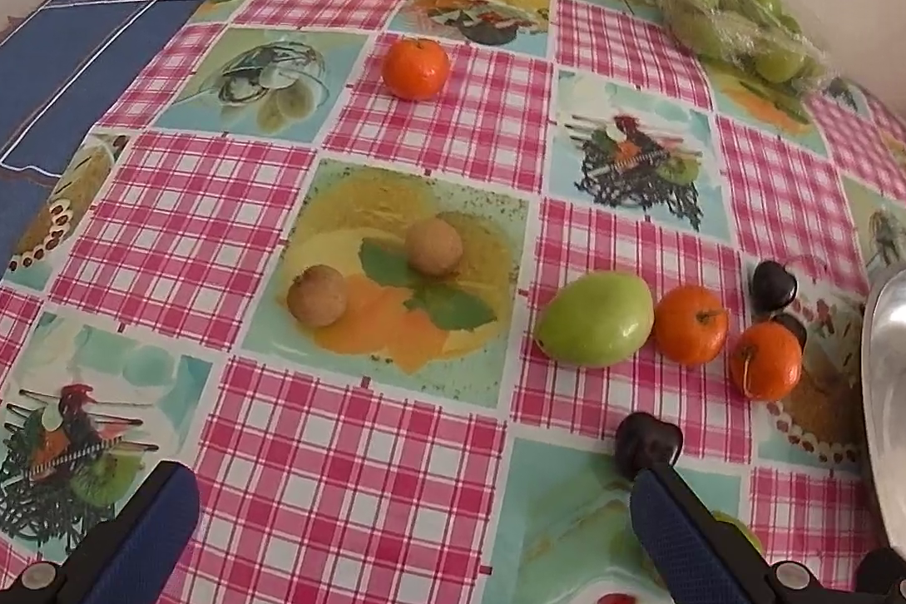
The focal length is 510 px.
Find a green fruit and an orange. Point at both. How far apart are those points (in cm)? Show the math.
Green fruit: pixel (596, 321), depth ≈ 19.2 cm
Orange: pixel (416, 66), depth ≈ 26.5 cm
Offset across the image ≈ 16.1 cm
Depth offset = 26.5 - 19.2 = 7.3 cm
Distance = sqrt(offset across the image^2 + depth offset^2) = sqrt(16.1^2 + 7.3^2) = 17.7 cm
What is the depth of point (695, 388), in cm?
21.3
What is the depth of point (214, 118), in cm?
28.2
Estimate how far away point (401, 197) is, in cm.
25.4
